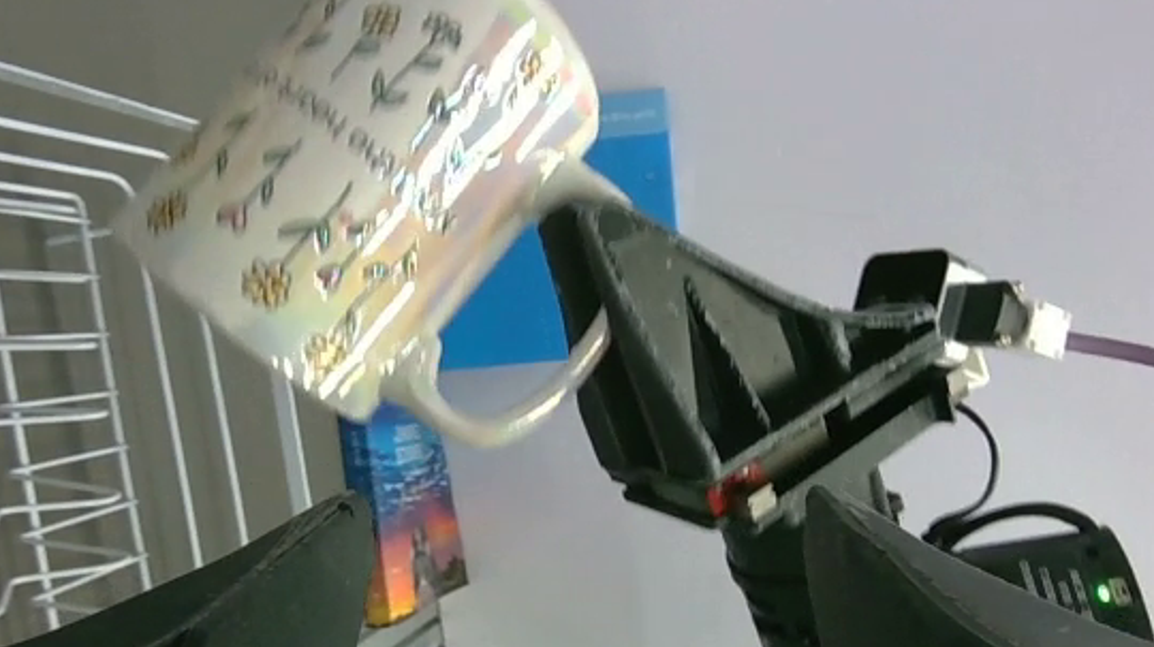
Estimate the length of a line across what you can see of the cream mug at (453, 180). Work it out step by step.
True size ≈ 11.6 cm
Endpoints: (285, 373), (573, 44)
Size in pixels = √((573 − 285)² + (373 − 44)²) = 437 px
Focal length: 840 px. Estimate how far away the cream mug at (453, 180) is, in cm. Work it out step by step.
Distance from the camera = focal length × true size ÷ size in pixels = 840 × 11.6 ÷ 437 = 22.3 cm
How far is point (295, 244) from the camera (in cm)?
20.5
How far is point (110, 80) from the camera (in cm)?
48.9
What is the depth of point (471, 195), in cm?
22.3
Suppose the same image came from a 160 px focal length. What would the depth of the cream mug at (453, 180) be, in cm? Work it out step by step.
Distance from the camera = focal length × true size ÷ size in pixels = 160 × 11.6 ÷ 437 = 4.2 cm
